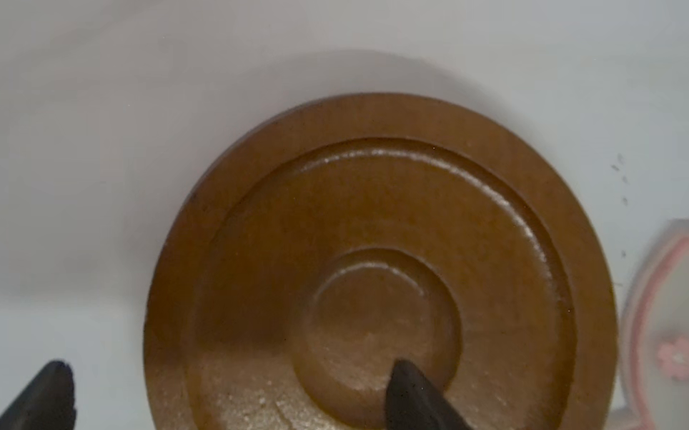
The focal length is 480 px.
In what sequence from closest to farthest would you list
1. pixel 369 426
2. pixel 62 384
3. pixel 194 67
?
pixel 62 384 < pixel 194 67 < pixel 369 426

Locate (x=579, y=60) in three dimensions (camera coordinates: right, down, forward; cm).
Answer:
(5.6, -3.7, 13.1)

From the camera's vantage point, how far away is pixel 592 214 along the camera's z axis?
14.1 centimetres

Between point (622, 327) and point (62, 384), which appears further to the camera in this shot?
point (622, 327)

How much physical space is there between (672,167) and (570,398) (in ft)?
0.193

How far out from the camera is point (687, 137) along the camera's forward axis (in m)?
0.141

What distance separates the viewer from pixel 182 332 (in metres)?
0.112

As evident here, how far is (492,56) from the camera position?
0.412 ft

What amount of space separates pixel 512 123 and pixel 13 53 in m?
0.124

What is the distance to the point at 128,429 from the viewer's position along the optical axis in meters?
0.125

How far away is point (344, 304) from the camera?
4.84 inches

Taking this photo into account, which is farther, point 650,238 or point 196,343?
point 650,238

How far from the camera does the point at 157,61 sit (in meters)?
0.107

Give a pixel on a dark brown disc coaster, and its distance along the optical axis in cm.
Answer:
[378, 324], 12.6 cm

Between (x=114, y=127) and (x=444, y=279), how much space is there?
86 mm

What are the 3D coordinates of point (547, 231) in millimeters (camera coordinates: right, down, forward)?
(44, 2, 126)

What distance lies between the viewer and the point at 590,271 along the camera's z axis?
5.17 inches

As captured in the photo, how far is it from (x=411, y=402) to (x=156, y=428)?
2.35 inches
